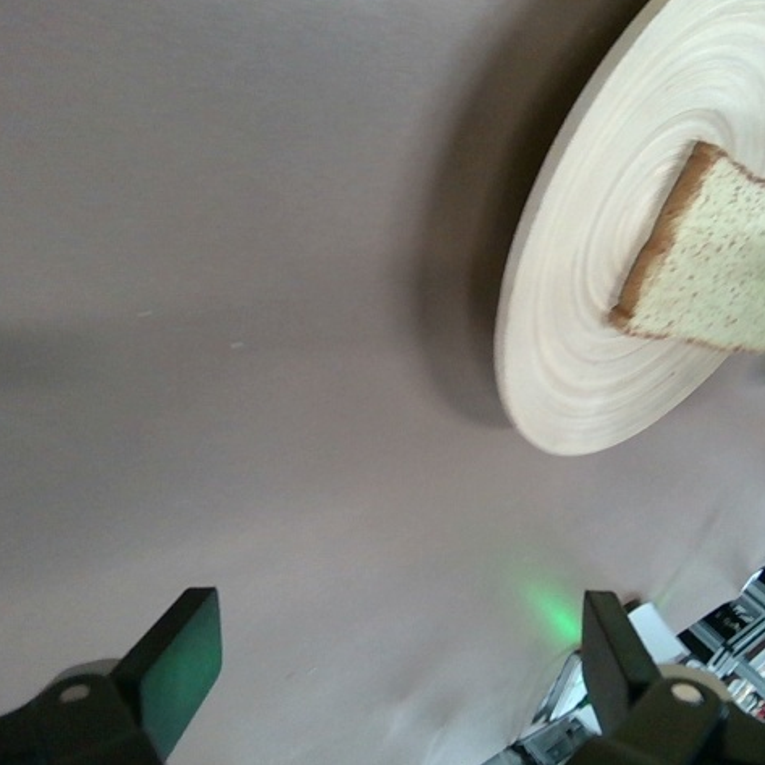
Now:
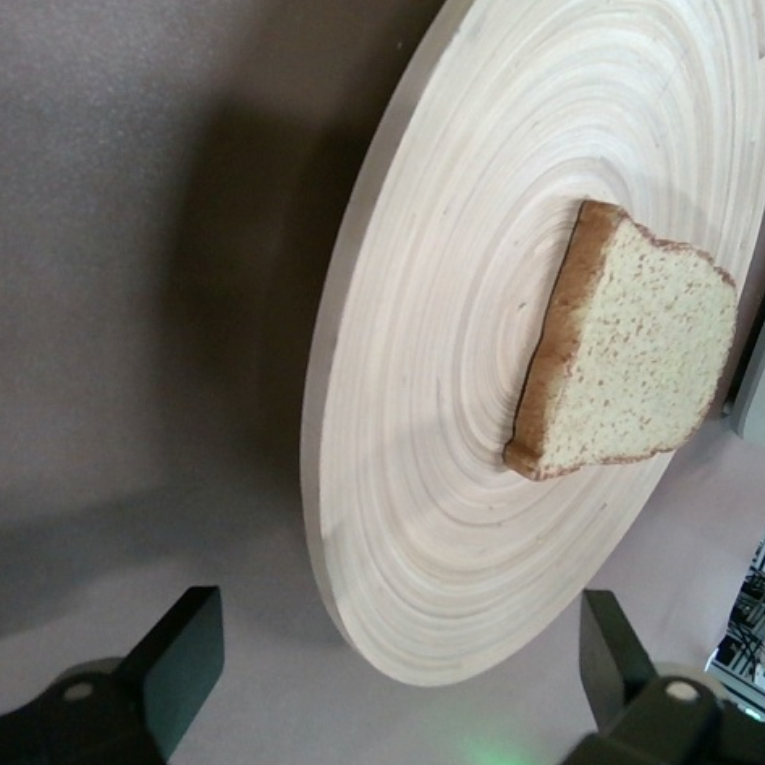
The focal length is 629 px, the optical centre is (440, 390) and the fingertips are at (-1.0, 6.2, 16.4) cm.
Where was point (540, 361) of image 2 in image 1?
[646, 252]
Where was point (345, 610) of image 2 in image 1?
[505, 365]
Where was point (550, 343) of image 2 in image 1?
[655, 240]
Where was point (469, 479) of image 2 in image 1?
[582, 325]
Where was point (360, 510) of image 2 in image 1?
[523, 315]
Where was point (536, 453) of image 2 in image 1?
[629, 315]
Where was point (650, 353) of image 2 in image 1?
[741, 266]
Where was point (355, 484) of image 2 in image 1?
[524, 297]
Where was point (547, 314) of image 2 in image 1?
[658, 219]
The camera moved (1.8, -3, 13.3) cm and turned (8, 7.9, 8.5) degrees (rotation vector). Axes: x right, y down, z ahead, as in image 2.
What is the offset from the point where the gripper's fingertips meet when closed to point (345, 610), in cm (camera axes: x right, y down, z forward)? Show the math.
Same point in image 1: (505, 365)
Lens distortion: small
Corrected for the turn = (505, 365) rotated by (-8, -7.9, -8.5) degrees = (420, 450)
Shift in y = 450 - 610 = -160 px
Pixels from centre = 450 - 390 = 60 px
Depth = (focal length × move down - pixels from centre × move ahead) / shift = (629 × (-3) - 60 × 13.3) / (-160) = (-1887 - 798) / (-160) = -2685 / (-160) = 16.8 cm
Right of the camera = (x - centre x) × depth / focal length = (345 - 440) × 16.8 / 629 = -2.5 cm
Down from the camera = (y - centre y) × depth / focal length = (610 - 390) × 16.8 / 629 = 5.9 cm
Offset = (right, down, depth) - fingertips = (-2.5, 5.9, 16.8) - (-1.0, 6.2, 16.4) = (-1.5, -0.3, 0.4) cm
Would the fingertips close on that exact spot? yes
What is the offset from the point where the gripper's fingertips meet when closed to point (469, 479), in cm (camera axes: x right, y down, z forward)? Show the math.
Same point in image 1: (582, 325)
Lens distortion: small
Corrected for the turn = (582, 325) rotated by (-8, -7.9, -8.5) degrees = (488, 400)
Shift in y = 400 - 479 = -79 px
Pixels from centre = 400 - 390 = 10 px
Depth = (focal length × move down - pixels from centre × move ahead) / shift = (629 × (-3) - 10 × 13.3) / (-79) = (-1887 - 133) / (-79) = -2020 / (-79) = 25.6 cm
Right of the camera = (x - centre x) × depth / focal length = (469 - 440) × 25.6 / 629 = 1.2 cm
Down from the camera = (y - centre y) × depth / focal length = (479 - 390) × 25.6 / 629 = 3.6 cm
Offset = (right, down, depth) - fingertips = (1.2, 3.6, 25.6) - (-1.0, 6.2, 16.4) = (2.2, -2.6, 9.2) cm
Would the fingertips close on that exact spot? no
